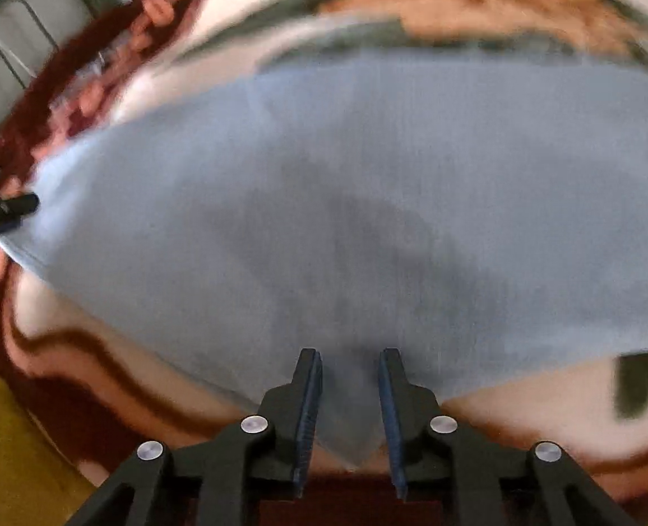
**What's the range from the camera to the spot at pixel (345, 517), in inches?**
4.8 in

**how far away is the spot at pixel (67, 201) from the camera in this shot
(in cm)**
23.7 cm

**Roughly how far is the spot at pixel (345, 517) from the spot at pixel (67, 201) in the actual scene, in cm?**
30.8 cm

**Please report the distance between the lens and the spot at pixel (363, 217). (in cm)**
15.6 cm

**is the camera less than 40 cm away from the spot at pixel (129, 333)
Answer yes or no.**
yes

